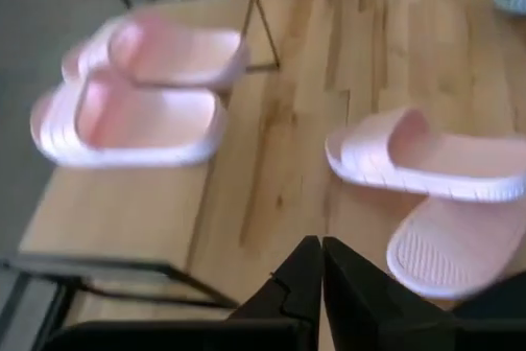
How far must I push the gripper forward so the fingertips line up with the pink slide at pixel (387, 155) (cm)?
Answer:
25.6 cm.
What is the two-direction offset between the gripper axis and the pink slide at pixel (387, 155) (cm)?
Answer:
It's 9.3 cm to the right and 3.0 cm down in the gripper's frame.
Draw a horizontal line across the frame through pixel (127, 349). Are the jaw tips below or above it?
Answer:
In the frame, the jaw tips are above pixel (127, 349).
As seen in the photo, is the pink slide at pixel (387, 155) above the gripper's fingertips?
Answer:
Yes.
